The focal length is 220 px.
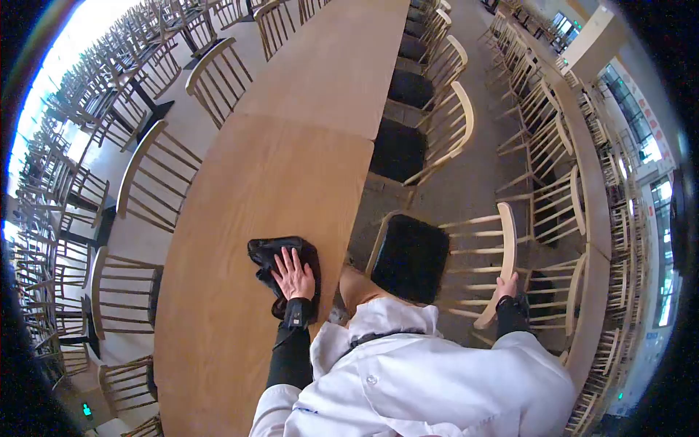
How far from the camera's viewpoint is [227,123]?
0.918m

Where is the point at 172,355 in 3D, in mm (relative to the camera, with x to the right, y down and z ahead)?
(-640, 492, 509)

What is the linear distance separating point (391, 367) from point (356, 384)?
51 mm

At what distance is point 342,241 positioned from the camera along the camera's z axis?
0.666m

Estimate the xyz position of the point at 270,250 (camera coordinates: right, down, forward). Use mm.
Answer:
(-232, 91, 636)

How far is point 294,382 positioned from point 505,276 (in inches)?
27.26

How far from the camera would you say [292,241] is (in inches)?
25.78

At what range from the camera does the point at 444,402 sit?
15.7 cm

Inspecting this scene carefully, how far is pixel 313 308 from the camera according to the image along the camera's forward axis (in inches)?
24.42

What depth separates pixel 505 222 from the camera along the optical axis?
646mm

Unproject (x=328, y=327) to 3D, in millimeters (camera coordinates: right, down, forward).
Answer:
(-52, 276, 529)

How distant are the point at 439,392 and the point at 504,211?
2.261ft

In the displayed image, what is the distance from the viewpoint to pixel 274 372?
361 mm

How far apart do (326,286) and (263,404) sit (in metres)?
0.416

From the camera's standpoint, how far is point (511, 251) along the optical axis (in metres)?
0.610

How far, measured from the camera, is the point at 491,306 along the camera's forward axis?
57.6cm
